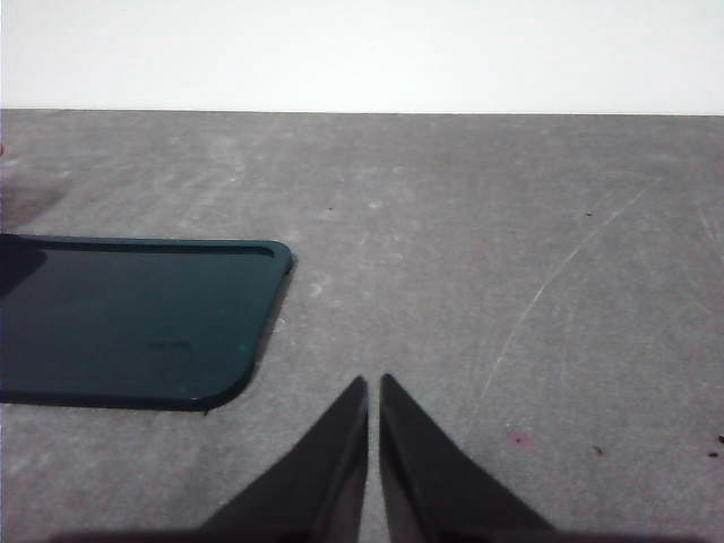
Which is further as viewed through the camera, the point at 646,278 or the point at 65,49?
the point at 65,49

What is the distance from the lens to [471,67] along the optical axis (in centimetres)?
64.1

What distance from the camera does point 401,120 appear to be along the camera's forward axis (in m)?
0.659

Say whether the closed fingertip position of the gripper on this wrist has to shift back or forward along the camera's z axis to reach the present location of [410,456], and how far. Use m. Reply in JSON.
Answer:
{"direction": "back", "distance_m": 0.039}

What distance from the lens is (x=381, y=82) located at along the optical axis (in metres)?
0.659

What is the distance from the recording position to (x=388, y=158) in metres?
0.553

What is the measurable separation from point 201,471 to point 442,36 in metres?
0.566

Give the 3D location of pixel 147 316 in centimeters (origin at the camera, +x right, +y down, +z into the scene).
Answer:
(-14.3, 3.0, 32.8)

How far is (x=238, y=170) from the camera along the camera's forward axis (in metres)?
0.532

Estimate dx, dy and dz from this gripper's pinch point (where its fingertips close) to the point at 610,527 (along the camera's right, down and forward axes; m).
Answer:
(0.097, 0.077, 0.088)

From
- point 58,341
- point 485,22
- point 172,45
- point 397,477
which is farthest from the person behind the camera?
point 172,45

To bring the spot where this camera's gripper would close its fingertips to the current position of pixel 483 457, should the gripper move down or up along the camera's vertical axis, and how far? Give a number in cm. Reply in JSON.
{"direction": "down", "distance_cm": 5.8}

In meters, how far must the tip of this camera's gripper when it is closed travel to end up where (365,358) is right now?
0.175

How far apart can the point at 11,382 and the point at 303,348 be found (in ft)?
0.521

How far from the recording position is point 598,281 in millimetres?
357

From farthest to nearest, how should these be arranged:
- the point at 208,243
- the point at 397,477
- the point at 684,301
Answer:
the point at 208,243, the point at 684,301, the point at 397,477

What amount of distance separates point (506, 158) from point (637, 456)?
1.220 ft

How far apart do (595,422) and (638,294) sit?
12.6cm

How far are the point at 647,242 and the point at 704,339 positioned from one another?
0.114m

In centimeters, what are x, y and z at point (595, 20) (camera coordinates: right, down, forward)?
(26.4, -29.3, 60.2)

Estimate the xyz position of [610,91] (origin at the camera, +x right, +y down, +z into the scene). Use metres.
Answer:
(0.300, -0.225, 0.643)

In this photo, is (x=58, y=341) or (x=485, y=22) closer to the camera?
(x=58, y=341)

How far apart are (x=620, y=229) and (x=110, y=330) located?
384 millimetres

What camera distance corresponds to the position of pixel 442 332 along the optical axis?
31.4cm

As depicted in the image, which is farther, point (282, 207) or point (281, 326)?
point (282, 207)

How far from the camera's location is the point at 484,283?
14.04 inches

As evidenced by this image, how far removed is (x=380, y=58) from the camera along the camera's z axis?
0.643 metres
